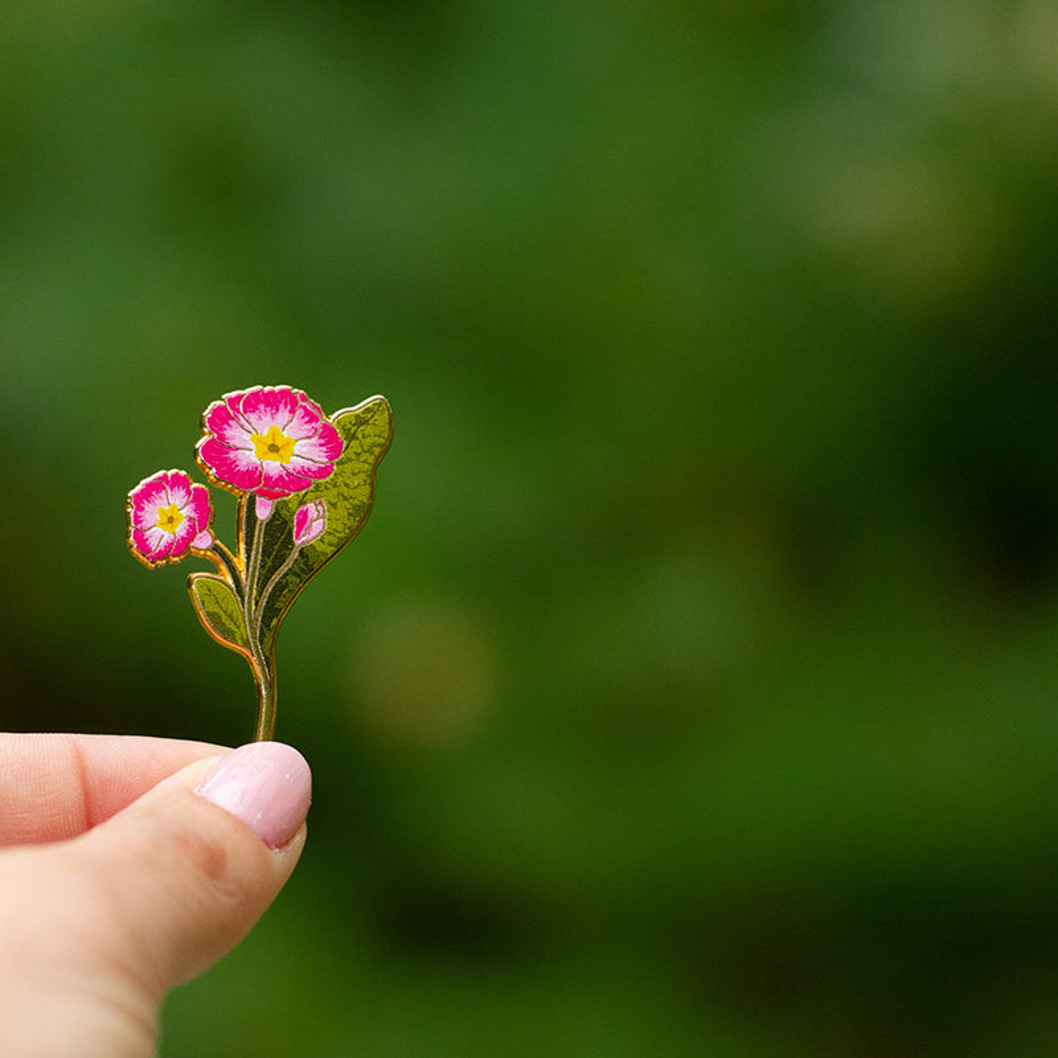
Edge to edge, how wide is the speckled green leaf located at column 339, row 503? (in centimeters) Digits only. 1.4
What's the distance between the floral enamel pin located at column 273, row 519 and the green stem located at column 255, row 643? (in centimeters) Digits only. 1.6
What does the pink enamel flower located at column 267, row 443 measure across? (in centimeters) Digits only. 1.7
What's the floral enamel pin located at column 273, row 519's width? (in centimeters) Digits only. 3.1
